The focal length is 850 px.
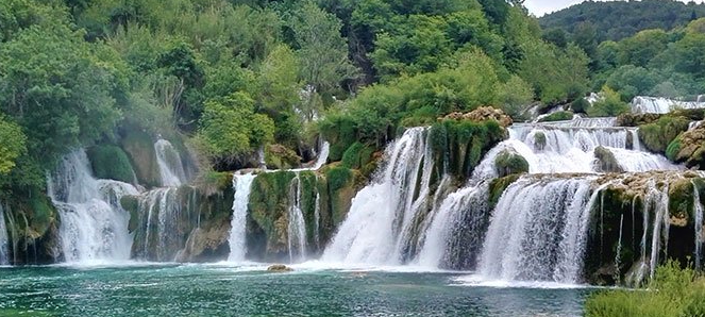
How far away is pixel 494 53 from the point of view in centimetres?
7003

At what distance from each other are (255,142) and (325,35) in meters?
19.7

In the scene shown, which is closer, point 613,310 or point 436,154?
point 613,310

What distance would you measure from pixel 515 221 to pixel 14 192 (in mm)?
23519

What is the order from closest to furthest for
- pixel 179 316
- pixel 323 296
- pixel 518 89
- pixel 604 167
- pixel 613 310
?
pixel 613 310 < pixel 179 316 < pixel 323 296 < pixel 604 167 < pixel 518 89

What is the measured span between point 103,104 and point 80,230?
6.12m

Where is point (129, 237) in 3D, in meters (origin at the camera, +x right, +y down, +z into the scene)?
(-11.00, 3.93, 42.20)

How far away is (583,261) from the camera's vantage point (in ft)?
91.6

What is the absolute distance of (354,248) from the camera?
123 ft

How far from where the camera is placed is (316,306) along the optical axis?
21470mm

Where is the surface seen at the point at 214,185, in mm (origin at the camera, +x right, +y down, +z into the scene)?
(-6699, 1334, 41516)

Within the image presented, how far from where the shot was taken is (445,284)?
87.9 feet

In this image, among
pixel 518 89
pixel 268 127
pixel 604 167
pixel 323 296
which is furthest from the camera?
pixel 518 89

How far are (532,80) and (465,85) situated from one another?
21751 millimetres

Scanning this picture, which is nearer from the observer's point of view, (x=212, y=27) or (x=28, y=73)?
(x=28, y=73)

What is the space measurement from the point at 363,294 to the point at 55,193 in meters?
22.9

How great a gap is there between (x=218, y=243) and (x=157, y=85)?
12.0 metres

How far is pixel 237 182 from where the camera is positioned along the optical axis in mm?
41287

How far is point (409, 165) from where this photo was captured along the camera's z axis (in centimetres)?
3748

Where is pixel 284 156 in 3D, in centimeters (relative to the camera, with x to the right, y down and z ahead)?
(-393, -8, 4954)

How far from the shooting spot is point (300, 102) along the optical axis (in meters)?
54.7

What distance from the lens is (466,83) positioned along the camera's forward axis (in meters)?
49.2

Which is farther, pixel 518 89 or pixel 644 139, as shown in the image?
pixel 518 89
